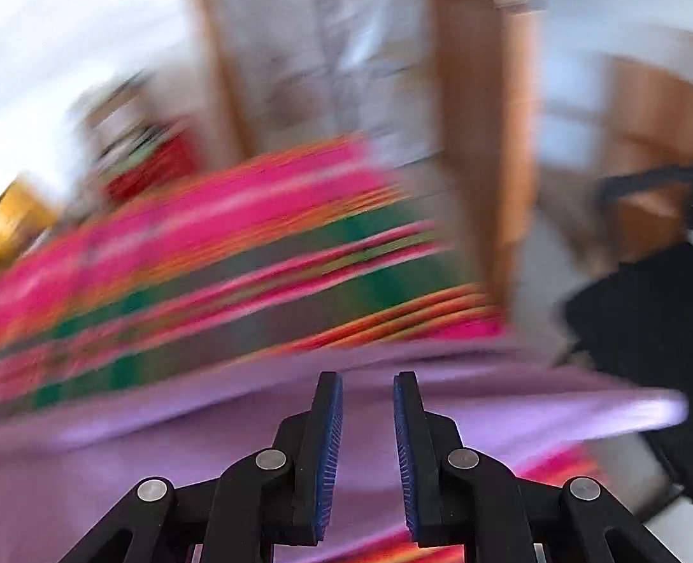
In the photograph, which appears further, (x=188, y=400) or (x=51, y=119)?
(x=51, y=119)

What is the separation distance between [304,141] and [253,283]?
4.588ft

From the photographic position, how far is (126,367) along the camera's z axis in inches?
9.95

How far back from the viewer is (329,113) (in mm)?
1516

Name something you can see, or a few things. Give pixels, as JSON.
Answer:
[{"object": "wooden door", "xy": [476, 99]}]

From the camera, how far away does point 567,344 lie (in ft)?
3.19

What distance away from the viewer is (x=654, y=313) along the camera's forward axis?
536 millimetres

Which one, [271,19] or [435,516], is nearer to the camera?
[435,516]

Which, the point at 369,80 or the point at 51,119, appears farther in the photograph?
the point at 369,80

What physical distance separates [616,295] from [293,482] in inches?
27.73

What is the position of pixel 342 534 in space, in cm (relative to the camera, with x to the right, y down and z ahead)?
(-0.4, 11.2, 15.0)

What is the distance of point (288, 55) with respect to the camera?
1.32 m

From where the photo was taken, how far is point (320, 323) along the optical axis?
25.2cm

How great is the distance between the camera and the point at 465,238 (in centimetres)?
133.2

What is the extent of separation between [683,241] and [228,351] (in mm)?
917

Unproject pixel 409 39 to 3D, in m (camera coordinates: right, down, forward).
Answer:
(0.242, -0.997, 1.384)

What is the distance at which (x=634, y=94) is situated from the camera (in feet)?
2.23

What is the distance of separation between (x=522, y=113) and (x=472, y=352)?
1.926 feet
